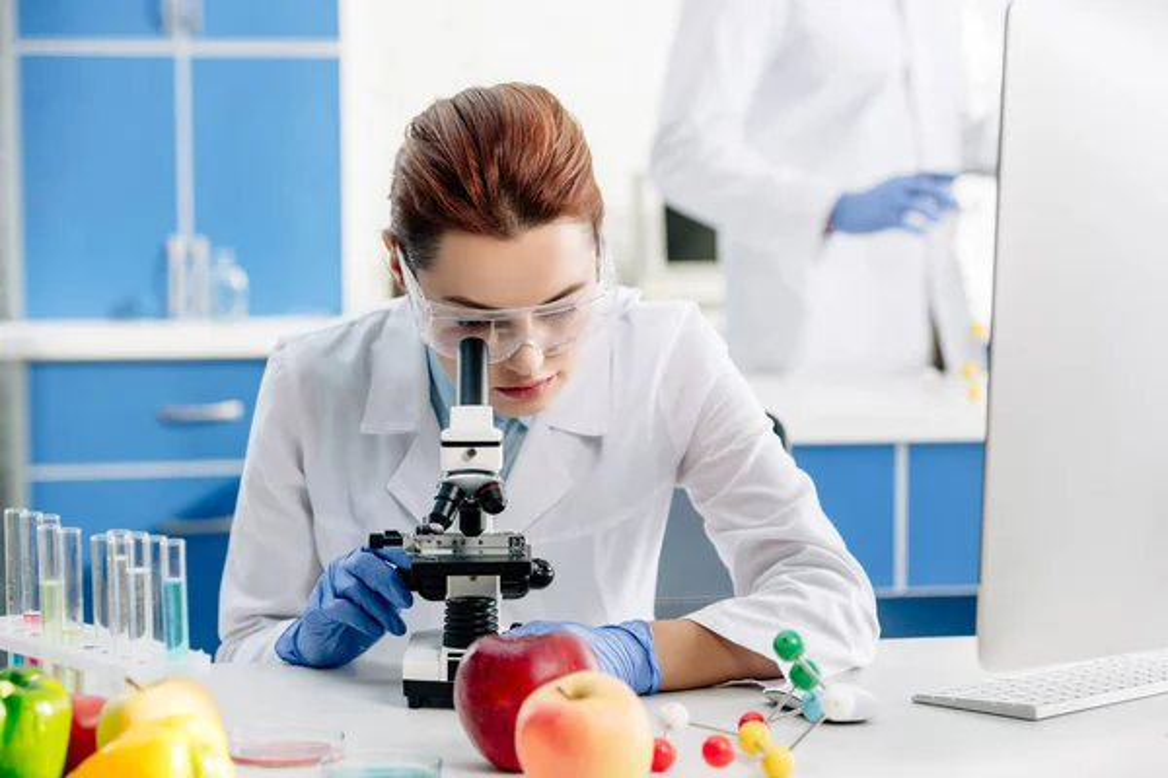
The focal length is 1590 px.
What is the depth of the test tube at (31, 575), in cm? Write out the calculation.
Opposite edges: (30, 510), (28, 624)
Real size ≈ 10.9 cm
Apparent size = √((30 − 28)² + (624 − 510)²) = 114 px
Depth = focal length × real size ÷ apparent size = 1590 × 10.9 ÷ 114 = 152.0 cm
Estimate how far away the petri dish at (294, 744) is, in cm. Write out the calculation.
Opposite edges: (229, 746), (343, 746)
Real size ≈ 8.7 cm
Apparent size = 343 − 229 = 114 px
Depth = focal length × real size ÷ apparent size = 1590 × 8.7 ÷ 114 = 121.3 cm
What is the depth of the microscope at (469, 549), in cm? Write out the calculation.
Opposite edges: (476, 339), (409, 706)
Real size ≈ 31.7 cm
Apparent size = √((476 − 409)² + (706 − 339)²) = 373 px
Depth = focal length × real size ÷ apparent size = 1590 × 31.7 ÷ 373 = 135.1 cm
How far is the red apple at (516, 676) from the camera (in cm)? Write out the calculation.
Opposite edges: (570, 632), (480, 753)
Real size ≈ 11.2 cm
Apparent size = √((570 − 480)² + (753 − 632)²) = 151 px
Depth = focal length × real size ÷ apparent size = 1590 × 11.2 ÷ 151 = 117.9 cm
